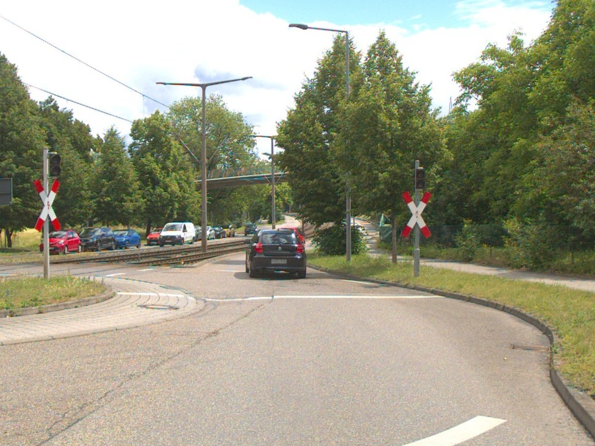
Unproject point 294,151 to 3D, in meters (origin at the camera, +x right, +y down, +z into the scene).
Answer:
(-0.15, -3.03, 35.33)

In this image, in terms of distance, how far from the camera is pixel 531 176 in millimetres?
29119

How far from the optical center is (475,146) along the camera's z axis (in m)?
37.2

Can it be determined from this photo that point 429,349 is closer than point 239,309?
Yes

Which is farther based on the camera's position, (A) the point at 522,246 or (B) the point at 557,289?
(A) the point at 522,246

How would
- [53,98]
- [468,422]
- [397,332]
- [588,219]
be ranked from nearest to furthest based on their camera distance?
[468,422], [397,332], [588,219], [53,98]

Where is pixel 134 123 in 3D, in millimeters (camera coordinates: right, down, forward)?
(-16283, -9457, 78743)

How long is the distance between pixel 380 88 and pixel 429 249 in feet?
30.3

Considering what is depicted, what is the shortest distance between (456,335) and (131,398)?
6301mm

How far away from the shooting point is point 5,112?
48.5 m

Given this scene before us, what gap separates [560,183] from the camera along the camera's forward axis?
2377 cm

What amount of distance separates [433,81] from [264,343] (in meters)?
17.5

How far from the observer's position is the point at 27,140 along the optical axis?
48.1 meters

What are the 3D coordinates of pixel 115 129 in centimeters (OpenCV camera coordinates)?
(-1591, -784, 6899)

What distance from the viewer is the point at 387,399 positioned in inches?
295

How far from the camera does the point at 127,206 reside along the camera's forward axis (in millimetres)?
67038

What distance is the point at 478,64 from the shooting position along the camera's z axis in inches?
1332

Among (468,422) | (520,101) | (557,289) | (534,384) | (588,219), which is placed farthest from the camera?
(520,101)

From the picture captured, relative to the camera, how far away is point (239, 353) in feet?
32.2

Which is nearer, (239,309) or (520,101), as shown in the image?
(239,309)

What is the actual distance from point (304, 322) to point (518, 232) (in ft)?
45.9

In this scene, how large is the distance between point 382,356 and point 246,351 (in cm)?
170

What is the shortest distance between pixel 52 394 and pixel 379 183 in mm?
21194
